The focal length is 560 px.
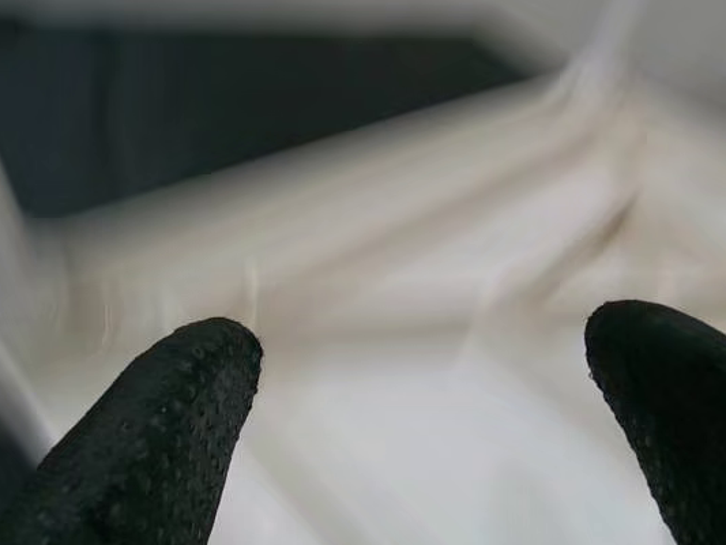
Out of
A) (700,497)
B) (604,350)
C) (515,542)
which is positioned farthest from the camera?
(515,542)

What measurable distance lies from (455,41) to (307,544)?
30.11 inches

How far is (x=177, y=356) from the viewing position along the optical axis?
0.264 ft

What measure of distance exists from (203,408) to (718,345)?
7.2cm

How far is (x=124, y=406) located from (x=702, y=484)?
0.237ft

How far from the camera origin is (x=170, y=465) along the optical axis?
0.220ft

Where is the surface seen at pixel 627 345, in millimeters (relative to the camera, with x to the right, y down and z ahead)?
(43, 12, 88)

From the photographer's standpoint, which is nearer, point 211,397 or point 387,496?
point 211,397

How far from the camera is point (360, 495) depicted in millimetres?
226

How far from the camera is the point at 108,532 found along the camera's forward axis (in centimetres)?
5.7

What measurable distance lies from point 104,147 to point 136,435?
42.9 centimetres

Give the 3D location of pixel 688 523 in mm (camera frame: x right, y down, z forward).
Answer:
(42, 33, 70)

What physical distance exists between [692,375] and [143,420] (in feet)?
0.233

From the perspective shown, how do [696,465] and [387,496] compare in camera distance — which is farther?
[387,496]

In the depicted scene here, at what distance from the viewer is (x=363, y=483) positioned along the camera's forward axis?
0.230 metres

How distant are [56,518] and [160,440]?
13 millimetres

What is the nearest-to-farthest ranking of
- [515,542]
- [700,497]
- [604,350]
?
[700,497] < [604,350] < [515,542]

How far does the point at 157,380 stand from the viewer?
0.074 metres

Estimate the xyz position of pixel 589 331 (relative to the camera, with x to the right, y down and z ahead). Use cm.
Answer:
(4.2, 1.1, 10.0)

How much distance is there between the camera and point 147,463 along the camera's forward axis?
6.4cm

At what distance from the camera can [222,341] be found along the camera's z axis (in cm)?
8.9

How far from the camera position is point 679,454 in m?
0.072
